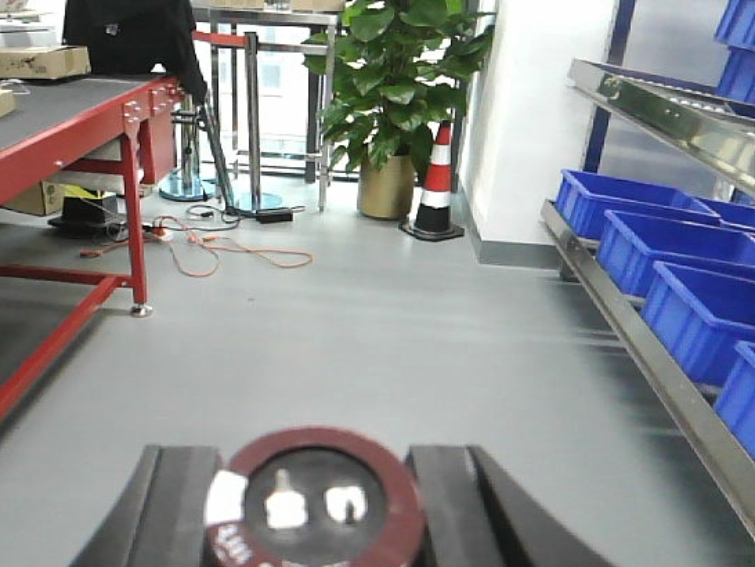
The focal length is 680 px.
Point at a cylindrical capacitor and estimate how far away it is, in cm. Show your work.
Position in the image: (313, 519)
Edges: (205, 544), (423, 544)
Size in pixels = 423 − 205 = 218 px
Physical size ≈ 2.9 cm
Depth = focal length × physical size ÷ size in pixels = 680 × 2.9 ÷ 218 = 9.0 cm
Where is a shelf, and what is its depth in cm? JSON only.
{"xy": [665, 380], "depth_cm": 159.5}
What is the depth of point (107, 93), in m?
2.080
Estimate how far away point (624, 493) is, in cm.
170.1
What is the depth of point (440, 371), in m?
2.149
